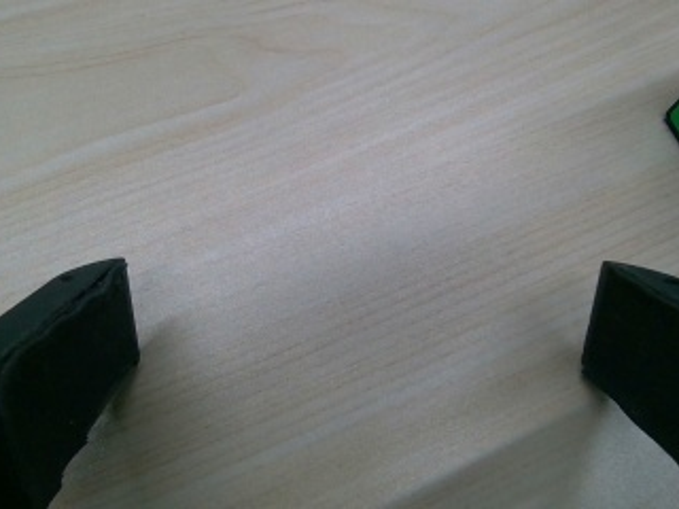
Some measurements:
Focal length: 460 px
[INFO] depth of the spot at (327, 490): 8.6 centimetres
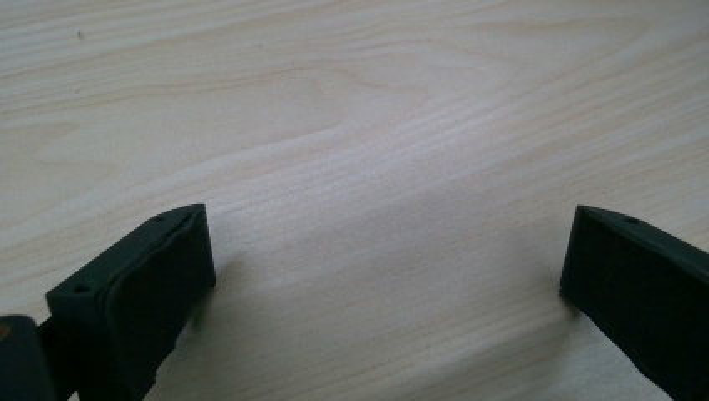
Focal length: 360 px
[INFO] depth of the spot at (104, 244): 10.2 centimetres
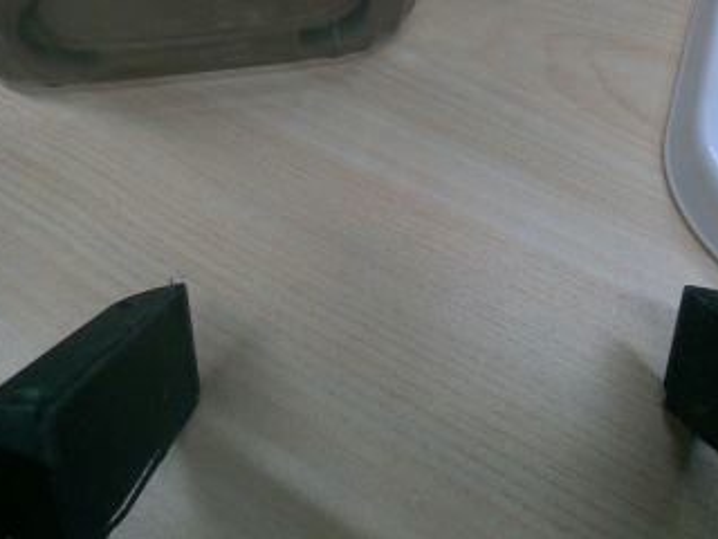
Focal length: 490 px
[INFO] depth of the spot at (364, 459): 9.2 centimetres
